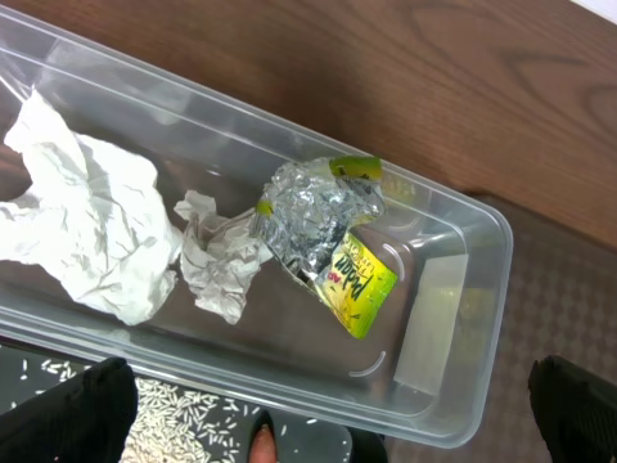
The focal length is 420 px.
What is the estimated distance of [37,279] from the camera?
262 mm

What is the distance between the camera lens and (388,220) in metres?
0.290

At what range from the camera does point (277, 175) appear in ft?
0.780

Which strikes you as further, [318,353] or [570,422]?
[318,353]

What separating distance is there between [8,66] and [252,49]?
0.526ft

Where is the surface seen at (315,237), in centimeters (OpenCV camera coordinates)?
(0.4, 0.3, 24.1)

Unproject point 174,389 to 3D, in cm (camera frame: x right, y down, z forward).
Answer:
(-8.5, 10.0, 26.8)

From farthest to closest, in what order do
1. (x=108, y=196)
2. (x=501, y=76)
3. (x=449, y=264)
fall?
(x=501, y=76) > (x=449, y=264) > (x=108, y=196)

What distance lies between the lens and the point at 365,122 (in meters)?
0.338

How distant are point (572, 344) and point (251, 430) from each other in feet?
0.902

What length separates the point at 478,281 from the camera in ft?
0.799

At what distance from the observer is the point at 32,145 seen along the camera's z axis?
9.32 inches

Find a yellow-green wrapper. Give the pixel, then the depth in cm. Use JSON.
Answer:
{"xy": [356, 275], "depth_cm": 29.5}

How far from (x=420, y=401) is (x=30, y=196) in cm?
25.2

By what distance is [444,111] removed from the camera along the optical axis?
1.175ft

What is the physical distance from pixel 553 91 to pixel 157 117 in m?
0.365

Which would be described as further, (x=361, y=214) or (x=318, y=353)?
(x=318, y=353)

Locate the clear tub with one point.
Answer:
(437,367)

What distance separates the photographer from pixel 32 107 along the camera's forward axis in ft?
0.790
